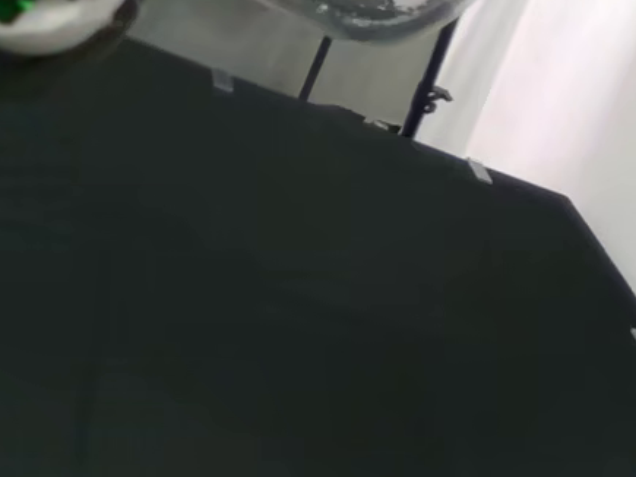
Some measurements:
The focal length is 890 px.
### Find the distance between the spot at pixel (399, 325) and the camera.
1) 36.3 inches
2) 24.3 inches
2

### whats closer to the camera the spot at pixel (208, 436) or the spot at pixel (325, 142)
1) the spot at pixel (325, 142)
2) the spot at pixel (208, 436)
2

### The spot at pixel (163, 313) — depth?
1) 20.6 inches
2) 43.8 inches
1

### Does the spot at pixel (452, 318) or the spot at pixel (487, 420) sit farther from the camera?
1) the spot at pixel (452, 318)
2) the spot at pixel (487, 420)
1

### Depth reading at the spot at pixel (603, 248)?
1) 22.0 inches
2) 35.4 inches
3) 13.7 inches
2

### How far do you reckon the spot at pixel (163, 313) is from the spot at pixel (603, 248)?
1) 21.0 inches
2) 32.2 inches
1

